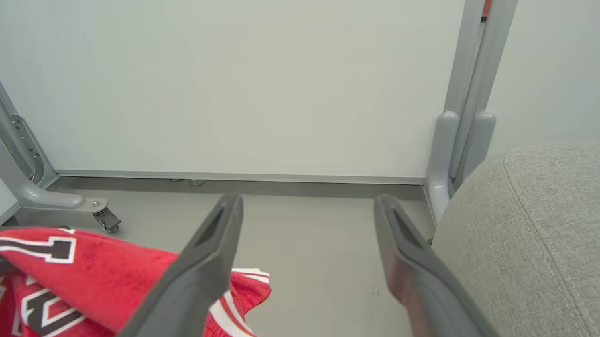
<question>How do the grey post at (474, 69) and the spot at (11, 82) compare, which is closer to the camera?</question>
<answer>grey post at (474, 69)</answer>
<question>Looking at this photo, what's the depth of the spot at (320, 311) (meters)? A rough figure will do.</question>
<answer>0.56</answer>
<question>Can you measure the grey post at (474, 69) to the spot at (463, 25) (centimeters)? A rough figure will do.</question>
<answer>8</answer>
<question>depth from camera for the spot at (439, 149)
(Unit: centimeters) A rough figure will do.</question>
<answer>66</answer>
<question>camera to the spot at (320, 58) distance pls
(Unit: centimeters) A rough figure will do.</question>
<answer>60</answer>
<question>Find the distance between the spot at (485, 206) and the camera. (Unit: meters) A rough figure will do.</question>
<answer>0.32</answer>
